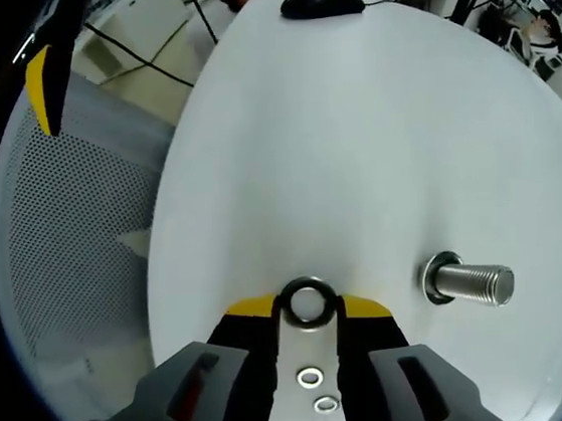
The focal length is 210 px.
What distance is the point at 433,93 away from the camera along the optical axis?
137mm

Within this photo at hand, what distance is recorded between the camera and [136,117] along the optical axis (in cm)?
13.9

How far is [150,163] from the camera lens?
163 millimetres

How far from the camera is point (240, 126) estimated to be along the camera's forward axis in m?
0.154

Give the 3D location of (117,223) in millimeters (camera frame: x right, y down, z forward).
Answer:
(-142, 12, 145)

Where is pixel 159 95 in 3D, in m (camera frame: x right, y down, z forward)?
(-0.795, -0.713, 1.059)

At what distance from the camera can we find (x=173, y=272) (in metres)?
0.140

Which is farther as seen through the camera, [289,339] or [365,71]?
[365,71]

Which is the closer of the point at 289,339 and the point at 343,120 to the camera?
the point at 289,339

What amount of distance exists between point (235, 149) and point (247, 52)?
0.119 meters

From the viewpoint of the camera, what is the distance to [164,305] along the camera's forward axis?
13.7 centimetres

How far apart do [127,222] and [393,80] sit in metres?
0.266

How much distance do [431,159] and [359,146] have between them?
0.058 metres

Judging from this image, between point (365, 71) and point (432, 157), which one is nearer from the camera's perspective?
point (432, 157)

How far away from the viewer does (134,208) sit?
0.517 ft

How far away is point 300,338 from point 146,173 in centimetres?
17.9

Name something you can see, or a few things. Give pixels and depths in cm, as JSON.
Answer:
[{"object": "white table", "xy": [374, 140], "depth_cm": 13.6}, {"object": "large steel washer", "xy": [306, 303], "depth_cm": 12.3}, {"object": "thick threaded bolt", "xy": [470, 284], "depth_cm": 6.6}]

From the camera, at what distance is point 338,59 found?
0.514 feet
